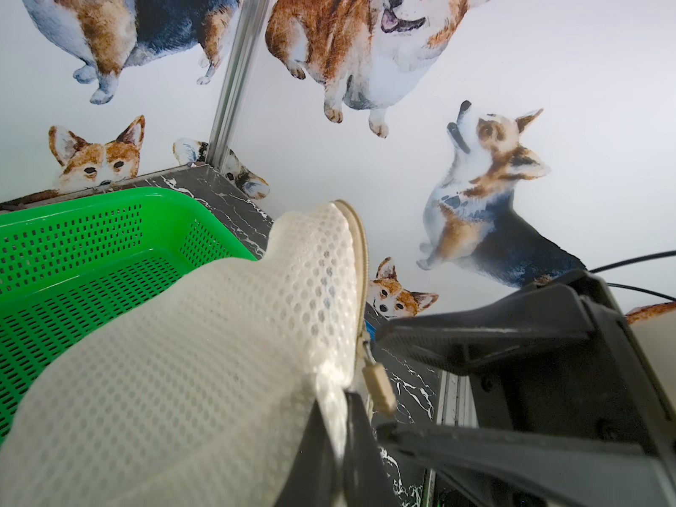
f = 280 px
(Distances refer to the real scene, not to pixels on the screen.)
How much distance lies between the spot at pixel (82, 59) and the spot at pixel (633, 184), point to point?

Best guess: 81.0 centimetres.

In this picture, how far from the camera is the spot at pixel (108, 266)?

41.6 centimetres or so.

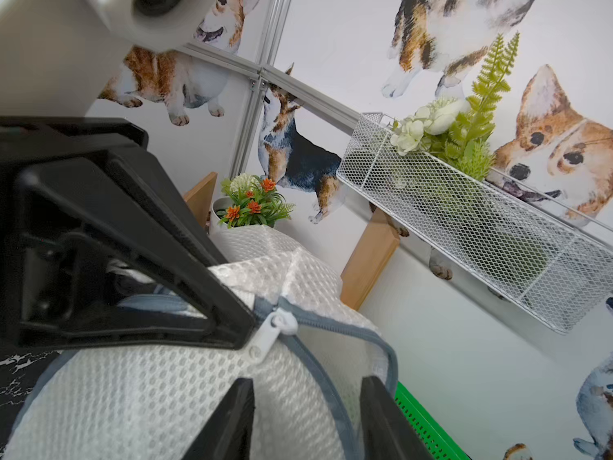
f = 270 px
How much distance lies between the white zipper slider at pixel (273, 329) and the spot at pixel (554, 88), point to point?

Best guess: 54.0 centimetres.

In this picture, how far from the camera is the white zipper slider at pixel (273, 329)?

10.5 centimetres or so.

